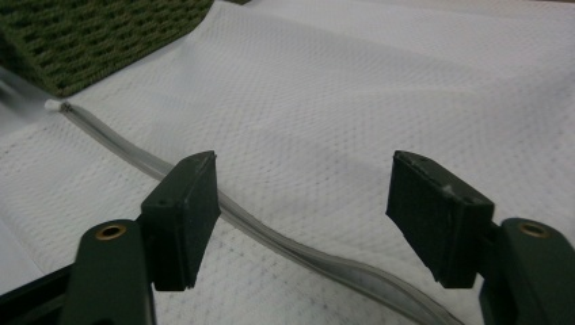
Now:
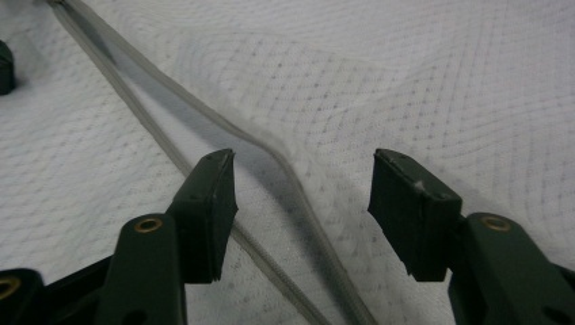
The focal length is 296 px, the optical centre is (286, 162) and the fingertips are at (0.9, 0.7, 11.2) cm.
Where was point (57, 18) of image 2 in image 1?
[68, 119]
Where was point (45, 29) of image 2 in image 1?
[59, 126]
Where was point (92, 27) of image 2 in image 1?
[93, 124]
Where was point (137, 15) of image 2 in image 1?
[126, 119]
